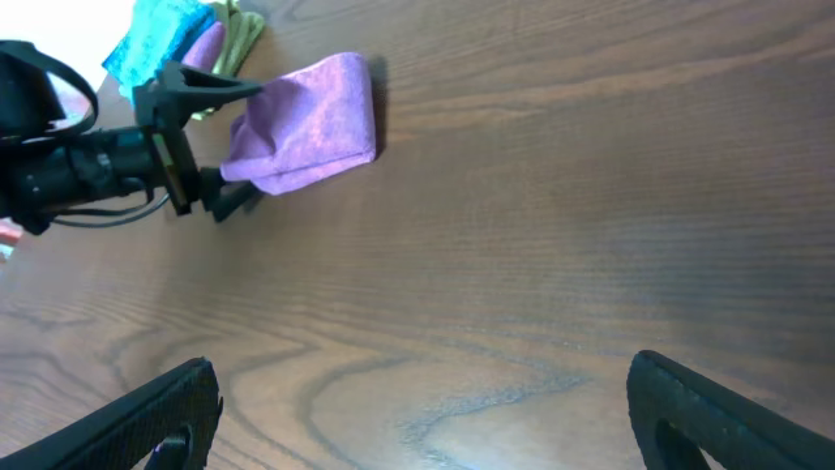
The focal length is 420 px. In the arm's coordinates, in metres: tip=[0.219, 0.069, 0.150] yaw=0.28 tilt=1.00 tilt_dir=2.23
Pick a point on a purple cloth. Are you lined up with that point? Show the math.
Purple cloth: pixel (303, 131)
Where the gripper would land, going straight down: (568, 422)
Gap right in the picture: about -0.186 m
Gap up in the picture: about 0.242 m
Picture right, in the arm's axes = (cos(yaw), sin(yaw)) = (cos(0.28), sin(0.28)) = (0.961, 0.276)
Picture up, in the arm's axes = (-sin(yaw), cos(yaw)) = (-0.276, 0.961)
Move = gap right * picture right + gap up * picture up = -0.186 * (0.961, 0.276) + 0.242 * (-0.276, 0.961) = (-0.246, 0.181) m
Target = tip + move = (0.219, 0.069) + (-0.246, 0.181) = (-0.027, 0.250) m
Length of the move = sqrt((-0.246)^2 + 0.181^2) = 0.305 m
Lined up (within 0.02 m)? 0.305 >= 0.02, so no
